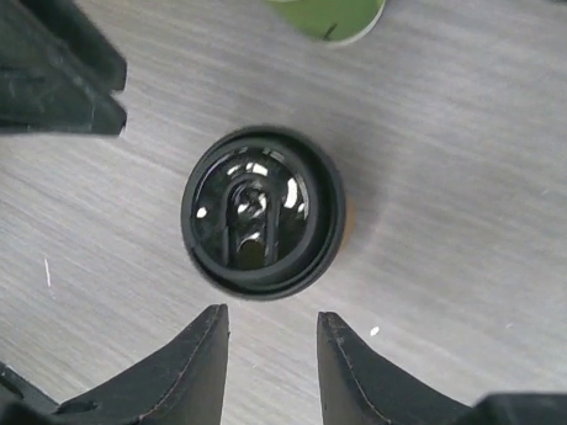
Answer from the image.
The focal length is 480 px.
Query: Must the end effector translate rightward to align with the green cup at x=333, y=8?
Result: yep
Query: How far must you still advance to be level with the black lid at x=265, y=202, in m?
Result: 0.090
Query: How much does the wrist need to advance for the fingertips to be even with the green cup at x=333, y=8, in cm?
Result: 18.7
